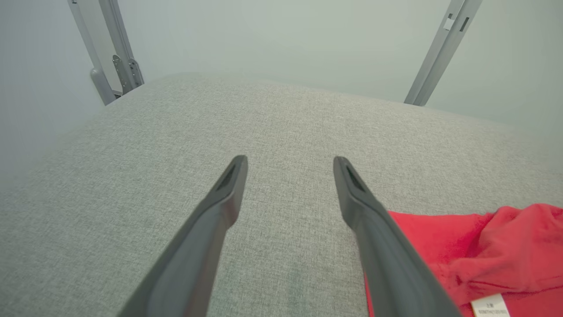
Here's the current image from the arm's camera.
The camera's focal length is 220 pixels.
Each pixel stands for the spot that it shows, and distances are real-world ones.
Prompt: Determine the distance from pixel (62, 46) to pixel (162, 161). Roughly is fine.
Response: 0.64 metres

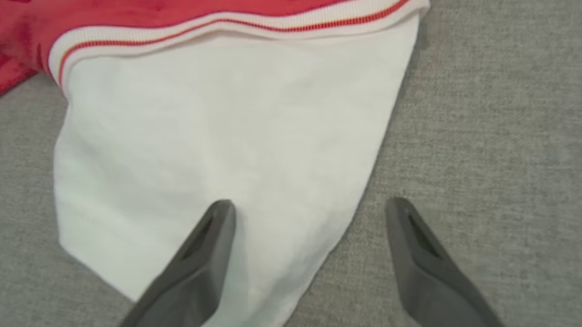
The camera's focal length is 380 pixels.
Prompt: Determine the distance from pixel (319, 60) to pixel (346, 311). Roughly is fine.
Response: 0.08 metres

